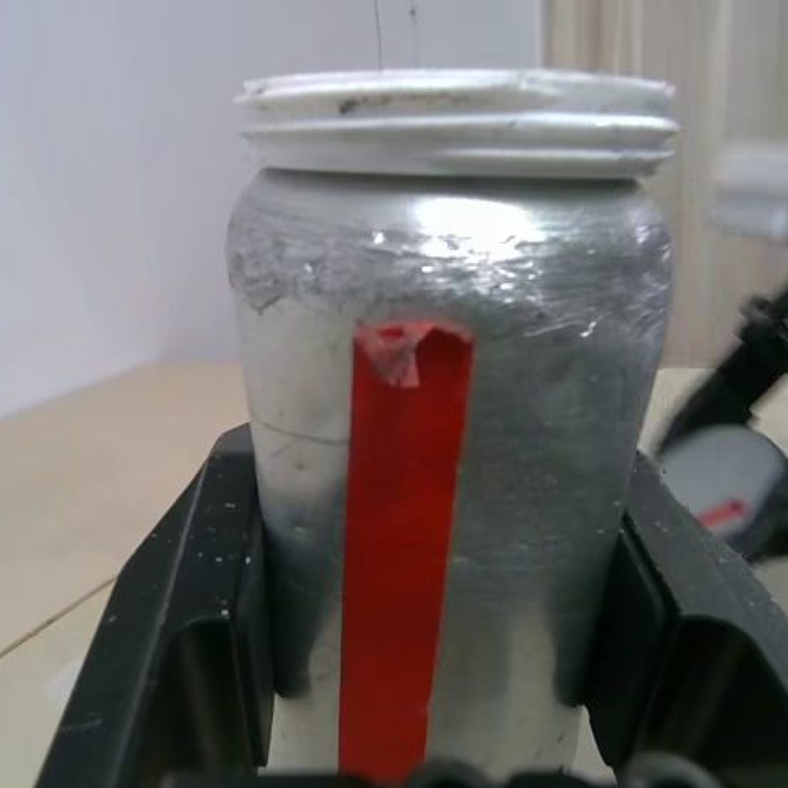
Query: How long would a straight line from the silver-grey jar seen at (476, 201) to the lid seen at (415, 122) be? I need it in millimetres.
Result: 8
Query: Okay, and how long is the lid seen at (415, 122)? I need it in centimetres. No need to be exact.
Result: 4
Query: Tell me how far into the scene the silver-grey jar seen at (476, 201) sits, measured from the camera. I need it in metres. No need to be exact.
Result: 0.06
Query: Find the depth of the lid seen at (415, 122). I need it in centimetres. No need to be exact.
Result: 5
